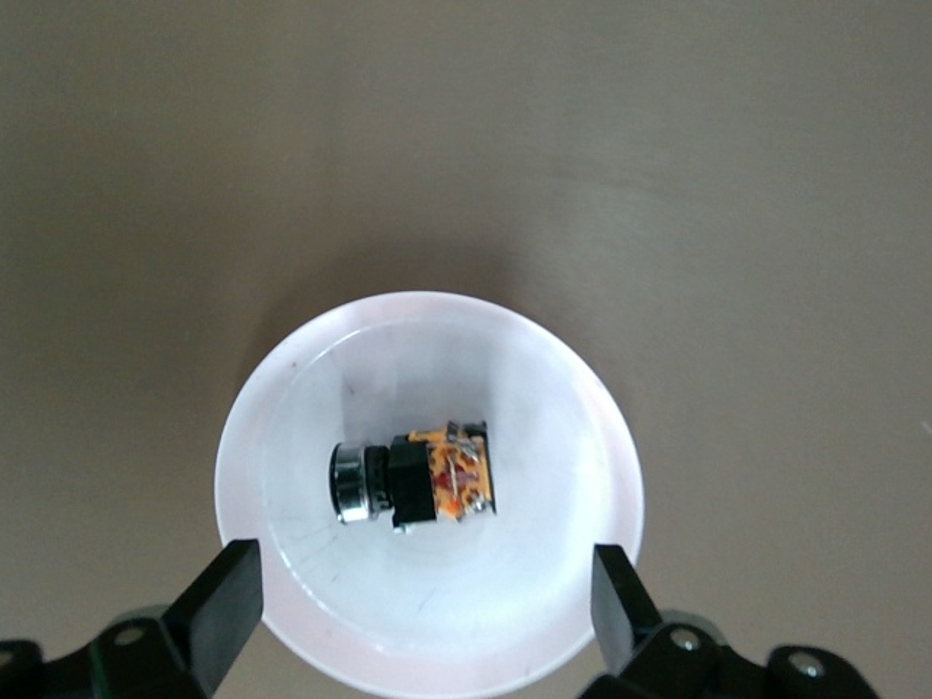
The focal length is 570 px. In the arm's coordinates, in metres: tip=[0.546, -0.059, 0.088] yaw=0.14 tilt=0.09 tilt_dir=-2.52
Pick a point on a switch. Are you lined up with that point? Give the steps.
Switch: at (431, 479)
Spot straight below the gripper: (453, 475)
Gap right in the picture ≈ -0.009 m
Gap up in the picture ≈ -0.002 m
Picture right, in the arm's axes = (cos(yaw), sin(yaw)) = (cos(0.14), sin(0.14)) = (0.990, 0.140)
Picture up, in the arm's axes = (-sin(yaw), cos(yaw)) = (-0.140, 0.990)
Move = gap right · picture right + gap up · picture up = -0.009 · (0.990, 0.140) + (-0.002) · (-0.140, 0.990) = (-0.009, -0.003) m
Goal = tip + move = (0.546, -0.059) + (-0.009, -0.003) = (0.537, -0.062) m
Length of the move = √((-0.009)² + (-0.003)²) = 0.009 m
Lined up (within 0.02 m)? 0.009 < 0.02, so yes
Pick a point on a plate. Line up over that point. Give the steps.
Plate: at (437, 357)
Spot straight below the gripper: (453, 475)
Gap right in the picture ≈ -0.009 m
Gap up in the picture ≈ 0.044 m
Picture right, in the arm's axes = (cos(yaw), sin(yaw)) = (cos(0.14), sin(0.14)) = (0.990, 0.140)
Picture up, in the arm's axes = (-sin(yaw), cos(yaw)) = (-0.140, 0.990)
Move = gap right · picture right + gap up · picture up = -0.009 · (0.990, 0.140) + 0.044 · (-0.140, 0.990) = (-0.015, 0.042) m
Goal = tip + move = (0.546, -0.059) + (-0.015, 0.042) = (0.531, -0.017) m
Length of the move = √((-0.015)² + 0.042²) = 0.045 m
Lined up already (within 0.02 m)? 0.045 ≥ 0.02, so no
